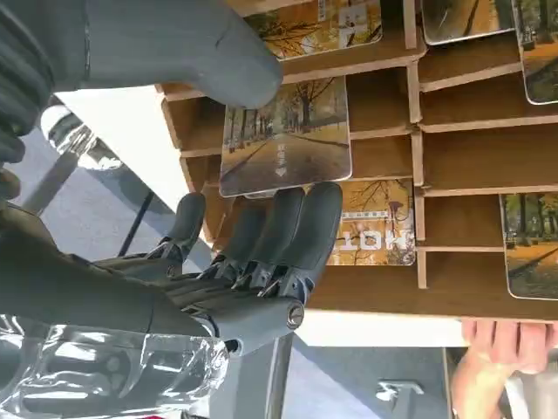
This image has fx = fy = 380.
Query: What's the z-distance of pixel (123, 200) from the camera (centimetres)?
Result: ~169.0 centimetres
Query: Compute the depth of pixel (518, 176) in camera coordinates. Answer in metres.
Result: ~0.155 metres
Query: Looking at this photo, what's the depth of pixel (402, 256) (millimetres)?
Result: ~179 millimetres
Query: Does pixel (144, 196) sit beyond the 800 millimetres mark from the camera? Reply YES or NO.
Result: YES
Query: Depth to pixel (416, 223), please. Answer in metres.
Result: ~0.174 metres
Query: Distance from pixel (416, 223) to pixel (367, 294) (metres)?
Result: ~0.053 metres
